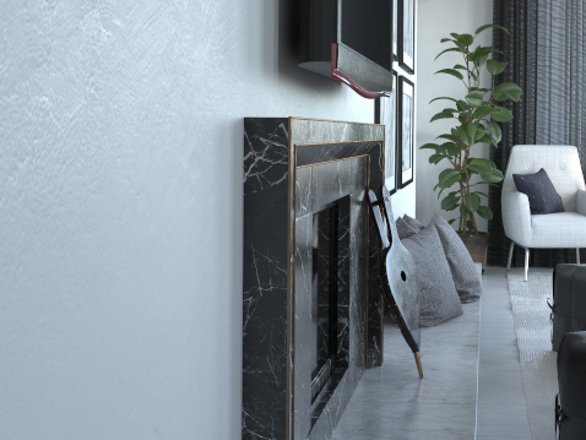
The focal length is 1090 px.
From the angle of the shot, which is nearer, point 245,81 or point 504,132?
point 245,81

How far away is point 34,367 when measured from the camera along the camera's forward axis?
102cm

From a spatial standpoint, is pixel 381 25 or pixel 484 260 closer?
pixel 381 25

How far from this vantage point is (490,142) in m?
6.66

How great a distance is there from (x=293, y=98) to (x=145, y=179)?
3.28 ft

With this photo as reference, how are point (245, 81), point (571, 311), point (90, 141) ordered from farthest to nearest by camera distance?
point (571, 311)
point (245, 81)
point (90, 141)

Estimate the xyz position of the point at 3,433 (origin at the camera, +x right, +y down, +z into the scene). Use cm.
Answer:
(-24, 18, 96)

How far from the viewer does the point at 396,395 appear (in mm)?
3093

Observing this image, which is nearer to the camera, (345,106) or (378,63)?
(378,63)

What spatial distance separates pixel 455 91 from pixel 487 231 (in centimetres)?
98

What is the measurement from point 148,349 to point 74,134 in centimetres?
35

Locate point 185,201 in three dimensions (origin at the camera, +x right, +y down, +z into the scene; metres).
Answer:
(-0.14, -0.03, 1.49)

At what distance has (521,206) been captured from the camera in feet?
21.1

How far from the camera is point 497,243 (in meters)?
7.22

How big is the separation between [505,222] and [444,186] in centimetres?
58

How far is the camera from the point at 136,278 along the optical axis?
1298 mm

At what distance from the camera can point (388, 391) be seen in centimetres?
314

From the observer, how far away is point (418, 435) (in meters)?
2.68

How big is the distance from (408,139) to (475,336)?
65.4 inches

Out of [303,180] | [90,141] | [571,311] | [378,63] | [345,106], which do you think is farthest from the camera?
[571,311]

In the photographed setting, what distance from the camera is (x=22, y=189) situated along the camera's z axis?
3.22ft

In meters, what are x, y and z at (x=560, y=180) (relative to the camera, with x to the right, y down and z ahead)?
(1.74, -0.25, 6.93)

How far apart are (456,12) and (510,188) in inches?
50.3
